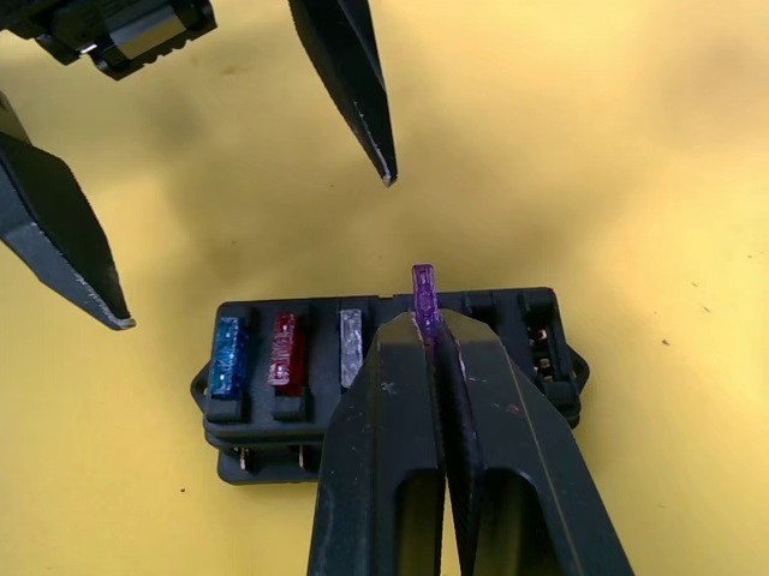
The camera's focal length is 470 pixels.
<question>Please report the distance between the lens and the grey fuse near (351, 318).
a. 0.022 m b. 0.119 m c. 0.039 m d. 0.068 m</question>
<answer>b.</answer>
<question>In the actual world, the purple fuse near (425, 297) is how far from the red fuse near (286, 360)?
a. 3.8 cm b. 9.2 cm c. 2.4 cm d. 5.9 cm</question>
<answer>a.</answer>
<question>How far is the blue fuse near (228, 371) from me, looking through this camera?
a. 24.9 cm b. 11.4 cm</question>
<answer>b.</answer>
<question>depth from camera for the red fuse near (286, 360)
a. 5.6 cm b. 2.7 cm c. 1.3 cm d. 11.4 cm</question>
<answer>d.</answer>
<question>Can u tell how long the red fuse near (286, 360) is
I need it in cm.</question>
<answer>2.0 cm</answer>
